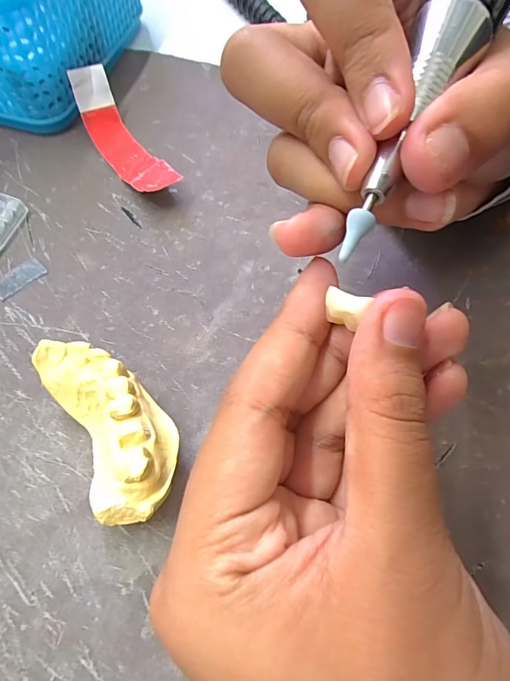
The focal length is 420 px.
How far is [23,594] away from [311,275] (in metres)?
0.14

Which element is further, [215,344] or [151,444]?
[215,344]

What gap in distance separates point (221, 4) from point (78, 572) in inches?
13.97

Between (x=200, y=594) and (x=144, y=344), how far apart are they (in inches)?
4.60

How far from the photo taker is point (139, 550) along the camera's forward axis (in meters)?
0.15

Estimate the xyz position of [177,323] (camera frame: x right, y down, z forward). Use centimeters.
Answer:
(-3.4, -0.8, 18.4)

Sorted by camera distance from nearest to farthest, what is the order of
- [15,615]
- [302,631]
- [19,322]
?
[302,631] → [15,615] → [19,322]

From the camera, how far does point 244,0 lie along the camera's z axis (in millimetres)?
276

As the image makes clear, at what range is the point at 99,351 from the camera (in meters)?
0.15

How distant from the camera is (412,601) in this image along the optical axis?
0.07 meters

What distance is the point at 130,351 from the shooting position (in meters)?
0.18

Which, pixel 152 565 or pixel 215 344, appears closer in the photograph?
pixel 152 565

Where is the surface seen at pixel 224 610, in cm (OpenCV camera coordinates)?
(-0.6, 5.0, 7.7)

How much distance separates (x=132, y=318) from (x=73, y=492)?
73 mm

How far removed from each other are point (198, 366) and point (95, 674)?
4.21 inches

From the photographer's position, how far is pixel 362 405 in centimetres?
8.9

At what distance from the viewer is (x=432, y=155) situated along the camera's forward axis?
9.0 cm

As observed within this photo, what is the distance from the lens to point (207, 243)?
204 millimetres

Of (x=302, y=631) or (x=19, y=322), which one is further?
(x=19, y=322)

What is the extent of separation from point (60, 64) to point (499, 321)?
0.25 m

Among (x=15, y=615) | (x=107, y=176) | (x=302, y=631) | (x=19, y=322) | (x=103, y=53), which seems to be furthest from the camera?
(x=103, y=53)

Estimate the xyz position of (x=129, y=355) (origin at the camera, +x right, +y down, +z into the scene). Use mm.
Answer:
(-53, 6, 177)

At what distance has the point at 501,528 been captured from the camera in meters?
0.16
